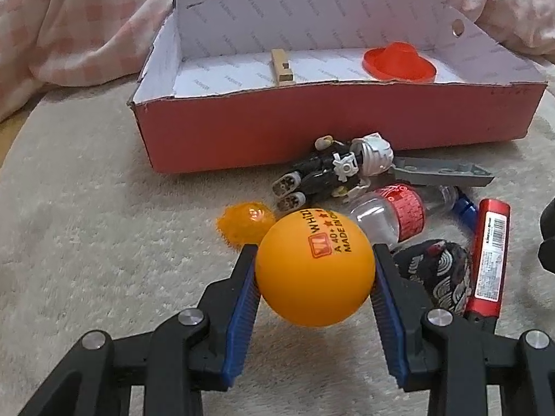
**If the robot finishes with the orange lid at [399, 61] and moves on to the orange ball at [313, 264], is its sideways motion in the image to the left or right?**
Left.

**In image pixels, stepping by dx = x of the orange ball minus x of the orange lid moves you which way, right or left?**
Left.

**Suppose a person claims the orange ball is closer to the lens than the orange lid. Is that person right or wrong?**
Right.

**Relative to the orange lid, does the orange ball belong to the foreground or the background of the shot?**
The foreground.

